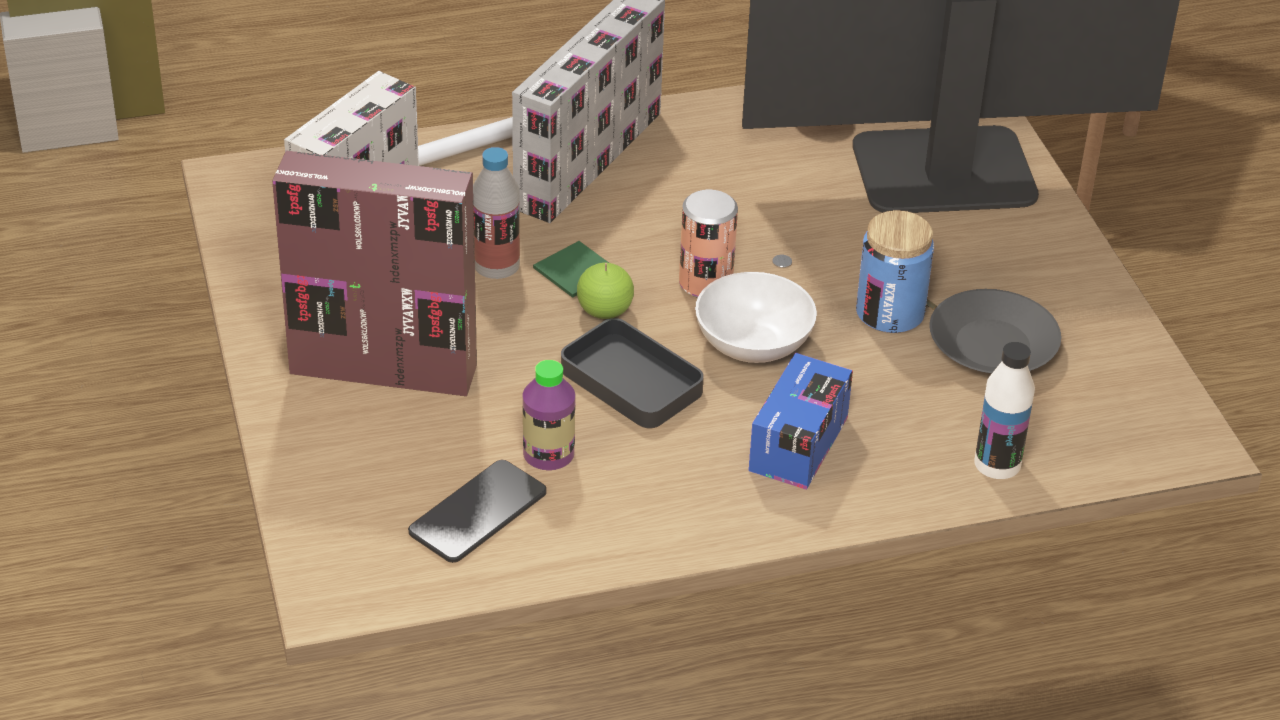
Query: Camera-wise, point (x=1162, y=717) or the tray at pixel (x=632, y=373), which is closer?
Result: tray at pixel (x=632, y=373)
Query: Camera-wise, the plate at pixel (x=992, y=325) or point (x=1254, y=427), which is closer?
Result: plate at pixel (x=992, y=325)
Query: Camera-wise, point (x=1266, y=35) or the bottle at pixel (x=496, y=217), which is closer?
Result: bottle at pixel (x=496, y=217)
